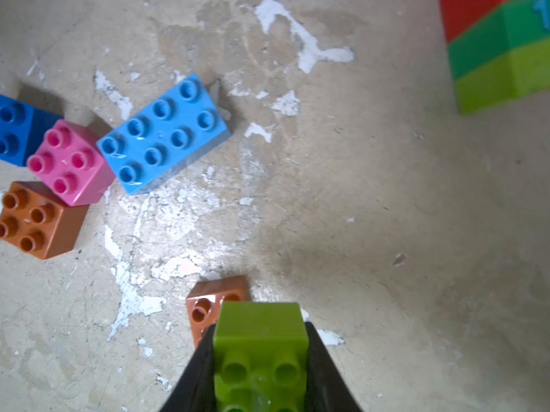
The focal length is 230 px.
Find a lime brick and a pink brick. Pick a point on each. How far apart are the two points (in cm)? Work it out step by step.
Lime brick: pixel (506, 79), depth ≈ 10.6 cm
Pink brick: pixel (68, 163), depth ≈ 12.9 cm
Offset across the image ≈ 22.1 cm
Depth offset = 12.9 − 10.6 = 2.3 cm
Straight-line distance = √(offset across the image² + depth offset²) = √(22.1² + 2.3²) = 22.2 cm
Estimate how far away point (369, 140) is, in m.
0.14
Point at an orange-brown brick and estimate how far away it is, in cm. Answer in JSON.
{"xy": [39, 224], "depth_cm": 12.7}
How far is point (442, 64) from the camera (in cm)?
13.2
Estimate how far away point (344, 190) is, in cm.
14.0
